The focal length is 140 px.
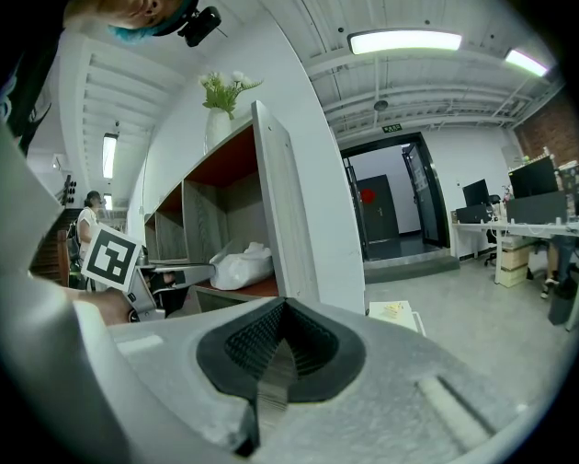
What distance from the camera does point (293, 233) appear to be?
216 millimetres

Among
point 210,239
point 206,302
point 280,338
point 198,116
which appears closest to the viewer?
point 280,338

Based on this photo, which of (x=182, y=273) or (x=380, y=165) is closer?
(x=182, y=273)

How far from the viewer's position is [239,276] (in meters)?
0.223

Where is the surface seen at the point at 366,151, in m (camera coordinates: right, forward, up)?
(1.615, 2.472, 1.696)

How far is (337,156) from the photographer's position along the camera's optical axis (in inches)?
10.04

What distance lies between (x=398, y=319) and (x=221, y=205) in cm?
94.1

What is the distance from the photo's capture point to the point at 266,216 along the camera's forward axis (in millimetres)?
177

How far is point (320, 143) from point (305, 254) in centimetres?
23.5

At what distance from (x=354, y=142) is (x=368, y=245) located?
7.745 ft

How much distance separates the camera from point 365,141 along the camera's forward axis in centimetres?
225.1

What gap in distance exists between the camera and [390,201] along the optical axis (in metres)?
2.956

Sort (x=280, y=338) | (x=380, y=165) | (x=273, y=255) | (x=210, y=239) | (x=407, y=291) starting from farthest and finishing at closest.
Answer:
(x=380, y=165) > (x=407, y=291) > (x=210, y=239) > (x=273, y=255) > (x=280, y=338)

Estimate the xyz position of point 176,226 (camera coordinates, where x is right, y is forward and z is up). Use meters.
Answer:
(-0.483, 0.503, 0.025)

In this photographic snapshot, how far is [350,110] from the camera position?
5.116ft

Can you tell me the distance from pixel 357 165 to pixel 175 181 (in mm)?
3677

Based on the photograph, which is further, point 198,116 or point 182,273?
point 198,116

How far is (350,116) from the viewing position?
5.674 feet

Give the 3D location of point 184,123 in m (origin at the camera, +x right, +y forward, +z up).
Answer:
(-0.637, 0.592, 0.653)

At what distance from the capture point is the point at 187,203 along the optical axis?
0.295 meters

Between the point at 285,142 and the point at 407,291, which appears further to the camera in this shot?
the point at 407,291

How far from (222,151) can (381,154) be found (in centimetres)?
390.8

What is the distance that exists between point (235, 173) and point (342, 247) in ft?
1.017
